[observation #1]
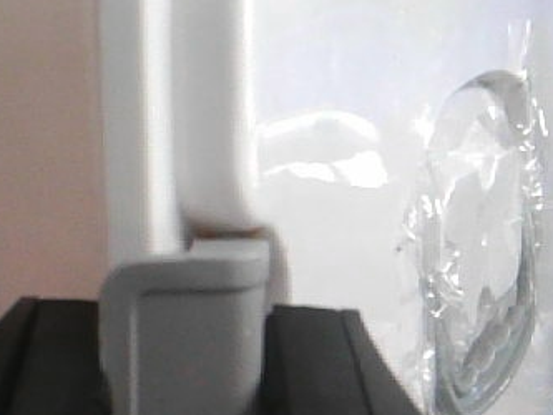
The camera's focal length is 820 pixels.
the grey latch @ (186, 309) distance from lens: 9.8 cm.
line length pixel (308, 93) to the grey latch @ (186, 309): 4.2 cm.
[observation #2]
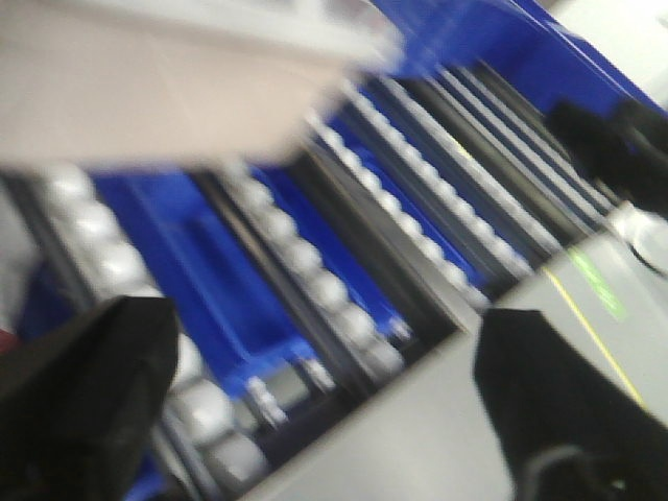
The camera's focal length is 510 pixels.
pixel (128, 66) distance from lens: 29.8 cm.
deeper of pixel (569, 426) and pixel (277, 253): Pixel (277, 253).
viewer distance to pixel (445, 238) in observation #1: 18.9 cm.
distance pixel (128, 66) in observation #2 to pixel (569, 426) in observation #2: 28.8 cm.
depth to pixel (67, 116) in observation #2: 30.5 cm.
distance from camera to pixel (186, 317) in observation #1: 9.8 cm.
